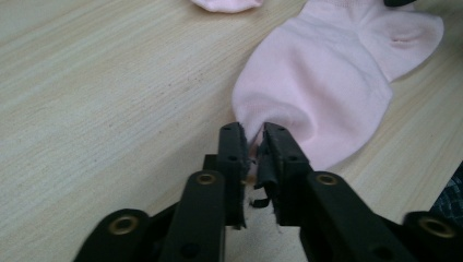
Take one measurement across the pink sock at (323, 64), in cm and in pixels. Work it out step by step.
Real size ≈ 8.0 cm
Endpoints: (275, 29), (384, 109)
Size in pixels = √((384 − 275)² + (109 − 29)²) = 135 px
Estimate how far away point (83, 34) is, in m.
0.137
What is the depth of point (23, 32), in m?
0.131
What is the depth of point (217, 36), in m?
0.154
